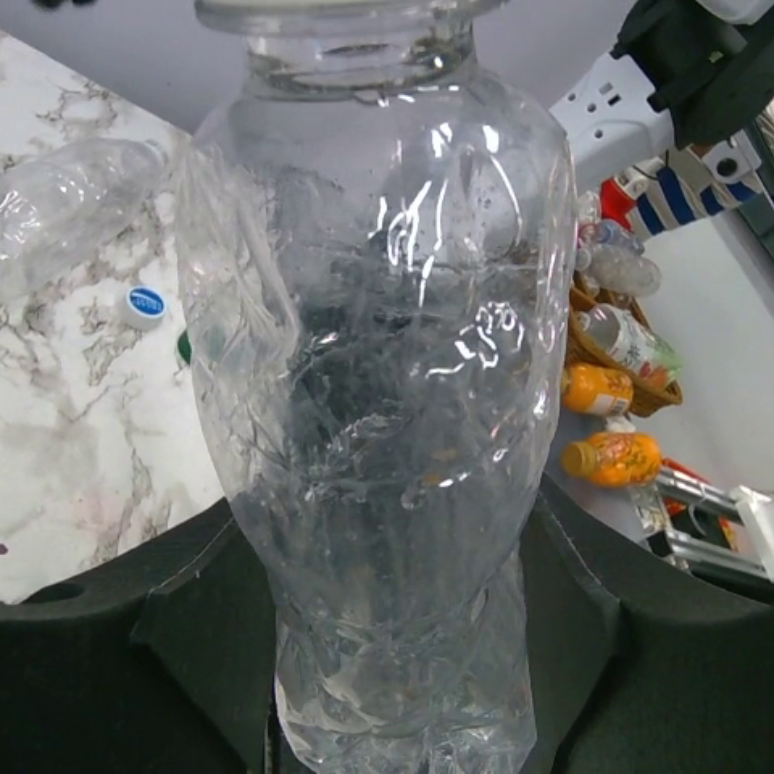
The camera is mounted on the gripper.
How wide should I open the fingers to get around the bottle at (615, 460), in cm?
I'd put it at 6.5 centimeters.

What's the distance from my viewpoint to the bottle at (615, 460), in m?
Estimated at 0.740 meters.

